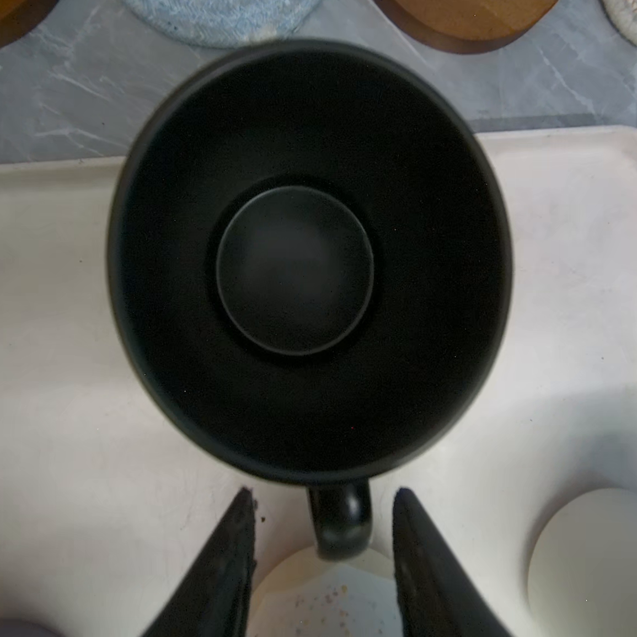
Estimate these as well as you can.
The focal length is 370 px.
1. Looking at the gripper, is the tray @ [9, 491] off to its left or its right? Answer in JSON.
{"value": "left"}
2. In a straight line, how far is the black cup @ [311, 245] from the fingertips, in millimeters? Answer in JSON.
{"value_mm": 101}
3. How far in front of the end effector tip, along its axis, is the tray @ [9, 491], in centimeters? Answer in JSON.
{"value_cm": 4.6}
